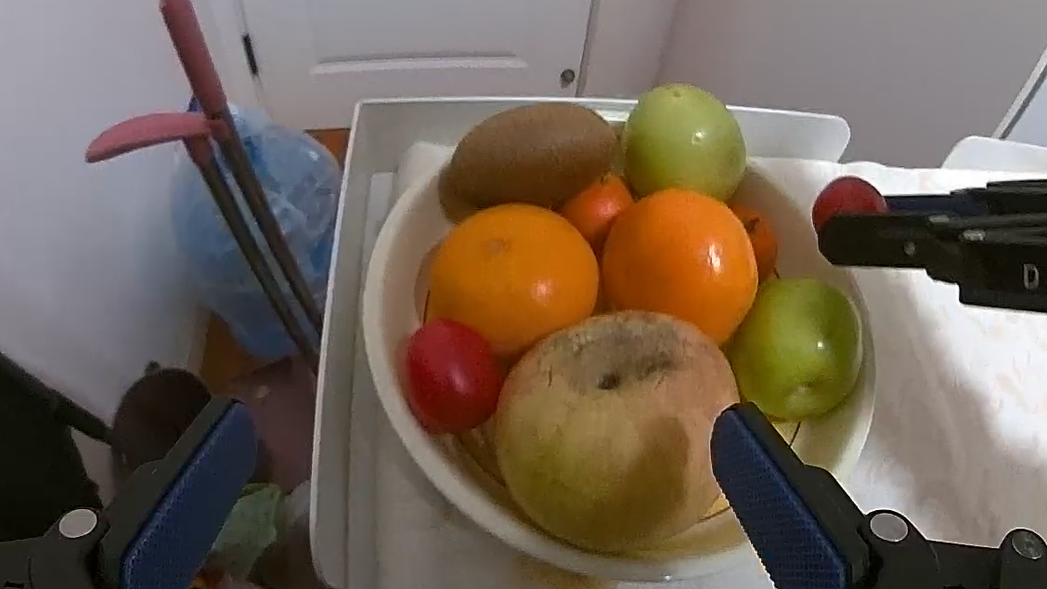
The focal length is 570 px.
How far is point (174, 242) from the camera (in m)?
0.921
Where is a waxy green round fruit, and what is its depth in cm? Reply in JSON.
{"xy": [686, 141], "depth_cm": 20.5}
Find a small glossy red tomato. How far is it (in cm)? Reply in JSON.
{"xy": [451, 373], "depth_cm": 16.1}
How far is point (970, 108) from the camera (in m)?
0.404
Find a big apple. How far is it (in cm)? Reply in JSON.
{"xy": [607, 429], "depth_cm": 12.9}
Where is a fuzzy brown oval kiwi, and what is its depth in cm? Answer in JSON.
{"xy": [533, 155], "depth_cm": 19.9}
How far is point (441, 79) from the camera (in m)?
1.270
